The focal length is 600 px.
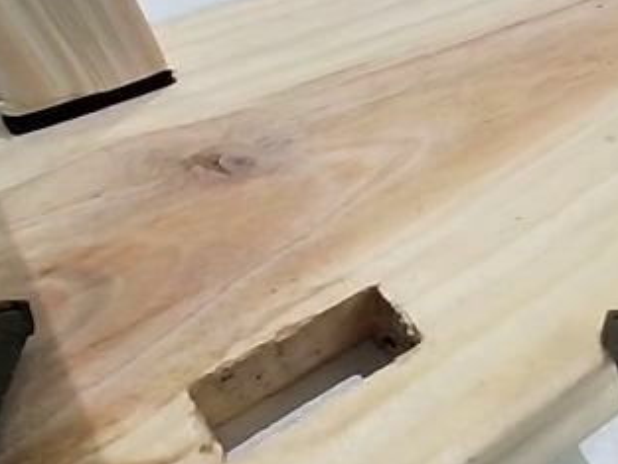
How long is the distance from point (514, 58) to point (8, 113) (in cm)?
12.7

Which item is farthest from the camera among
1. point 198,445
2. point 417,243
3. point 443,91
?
point 443,91

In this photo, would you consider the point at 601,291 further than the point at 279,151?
No

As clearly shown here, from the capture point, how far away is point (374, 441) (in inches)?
3.48

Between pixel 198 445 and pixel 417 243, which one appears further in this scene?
pixel 417 243

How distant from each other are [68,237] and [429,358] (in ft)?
0.246

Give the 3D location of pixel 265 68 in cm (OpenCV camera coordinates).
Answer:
(-1.1, -4.3, 16.2)

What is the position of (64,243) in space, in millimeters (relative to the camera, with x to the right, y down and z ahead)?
(-49, 3, 120)

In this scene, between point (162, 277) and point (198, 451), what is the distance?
36 mm

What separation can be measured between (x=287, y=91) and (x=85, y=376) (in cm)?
8.7

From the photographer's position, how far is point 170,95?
0.155 m

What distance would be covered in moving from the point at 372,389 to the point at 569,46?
115mm

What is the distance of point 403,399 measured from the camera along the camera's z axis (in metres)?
0.093

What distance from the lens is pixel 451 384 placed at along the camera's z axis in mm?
94

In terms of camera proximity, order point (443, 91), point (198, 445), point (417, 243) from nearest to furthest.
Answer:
point (198, 445) < point (417, 243) < point (443, 91)

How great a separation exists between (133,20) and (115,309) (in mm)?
79

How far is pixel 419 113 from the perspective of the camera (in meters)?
0.144

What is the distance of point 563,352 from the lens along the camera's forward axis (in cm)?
9.8

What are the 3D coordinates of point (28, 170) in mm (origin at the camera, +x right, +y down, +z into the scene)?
(-63, -13, 138)

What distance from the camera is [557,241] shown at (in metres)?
0.114

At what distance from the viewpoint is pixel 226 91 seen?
0.155 meters

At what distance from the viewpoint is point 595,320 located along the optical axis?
102mm
